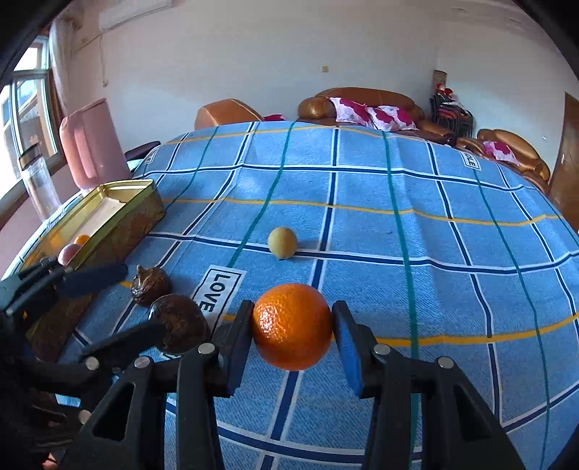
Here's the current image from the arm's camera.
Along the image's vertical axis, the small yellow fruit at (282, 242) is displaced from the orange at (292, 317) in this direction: up.
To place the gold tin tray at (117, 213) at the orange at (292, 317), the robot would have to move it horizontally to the right in the image.
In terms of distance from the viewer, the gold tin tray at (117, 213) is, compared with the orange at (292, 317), farther.
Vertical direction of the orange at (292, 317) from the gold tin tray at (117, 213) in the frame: down
